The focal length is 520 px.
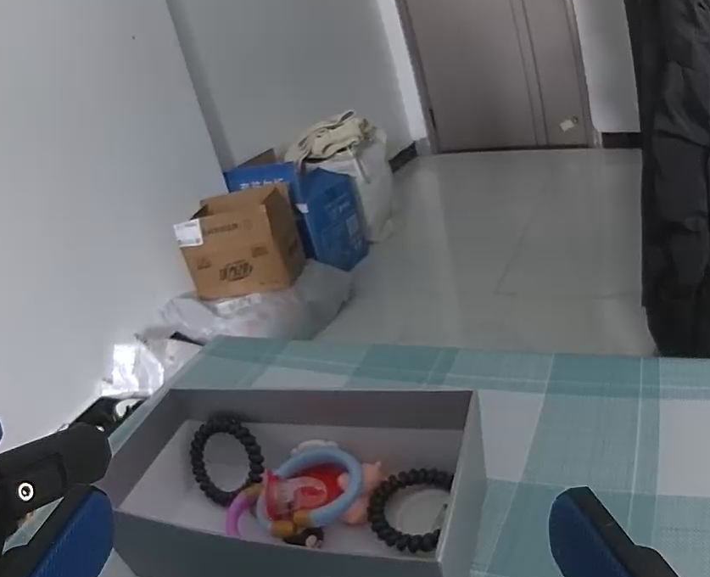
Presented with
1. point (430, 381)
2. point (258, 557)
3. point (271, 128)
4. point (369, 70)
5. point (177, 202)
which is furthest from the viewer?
point (369, 70)

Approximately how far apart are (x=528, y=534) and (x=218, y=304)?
1114mm

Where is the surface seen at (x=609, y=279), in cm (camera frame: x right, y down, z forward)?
(63.1, -3.3, 119.3)

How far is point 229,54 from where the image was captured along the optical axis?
148.4 cm

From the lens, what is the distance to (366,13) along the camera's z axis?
2.196m

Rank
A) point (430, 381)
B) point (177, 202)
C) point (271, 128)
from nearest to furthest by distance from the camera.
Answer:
point (430, 381) < point (177, 202) < point (271, 128)

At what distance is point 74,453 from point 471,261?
4.540 ft

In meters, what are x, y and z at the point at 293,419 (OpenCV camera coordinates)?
(-0.033, 0.069, 0.271)

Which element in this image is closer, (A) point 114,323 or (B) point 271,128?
(A) point 114,323

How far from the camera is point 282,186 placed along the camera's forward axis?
1.308 meters

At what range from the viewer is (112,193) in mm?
1131

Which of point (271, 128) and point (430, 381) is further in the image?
point (271, 128)

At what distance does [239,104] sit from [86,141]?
588mm

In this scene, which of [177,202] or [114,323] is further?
[177,202]

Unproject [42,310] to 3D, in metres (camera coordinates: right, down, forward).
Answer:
(-0.669, 0.034, 0.982)

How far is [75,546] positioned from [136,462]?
199 millimetres

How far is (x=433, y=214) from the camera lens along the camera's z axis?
72.77 inches

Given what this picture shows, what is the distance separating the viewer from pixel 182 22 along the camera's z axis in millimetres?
1309

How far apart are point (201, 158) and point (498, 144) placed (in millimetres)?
1589

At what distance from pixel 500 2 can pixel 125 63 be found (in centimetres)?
172.2

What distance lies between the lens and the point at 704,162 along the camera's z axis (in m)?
0.359

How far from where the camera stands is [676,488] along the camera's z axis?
21.0 cm

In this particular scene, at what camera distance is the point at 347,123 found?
150.2 cm
